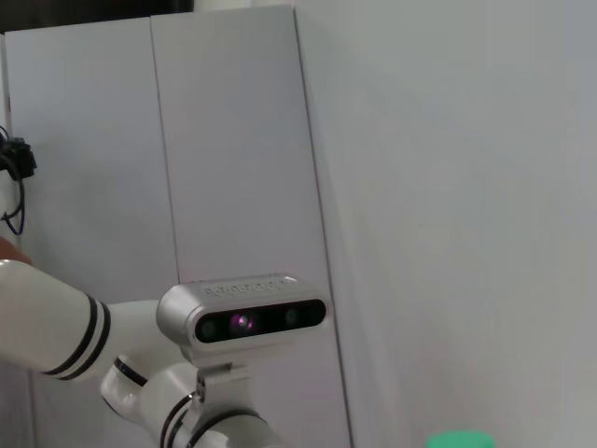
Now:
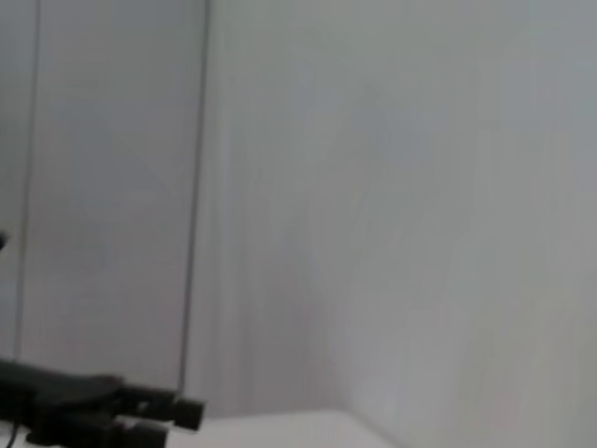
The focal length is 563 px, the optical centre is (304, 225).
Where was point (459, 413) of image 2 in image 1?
out of view
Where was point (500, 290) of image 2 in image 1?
out of view
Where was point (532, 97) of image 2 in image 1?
out of view
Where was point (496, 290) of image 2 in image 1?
out of view
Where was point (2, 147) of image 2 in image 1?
[168, 272]
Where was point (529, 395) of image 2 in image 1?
out of view
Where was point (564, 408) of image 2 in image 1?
out of view
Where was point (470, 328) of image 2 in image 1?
out of view
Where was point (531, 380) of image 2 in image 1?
out of view
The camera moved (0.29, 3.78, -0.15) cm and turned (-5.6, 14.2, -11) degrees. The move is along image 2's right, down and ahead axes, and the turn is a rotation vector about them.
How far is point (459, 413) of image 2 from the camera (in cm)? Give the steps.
Match in image 1: out of view, so can't triangulate
Depth by eye ≈ 57.0 cm
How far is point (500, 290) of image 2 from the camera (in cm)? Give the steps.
Match in image 1: out of view, so can't triangulate
Depth by eye ≈ 53.6 cm
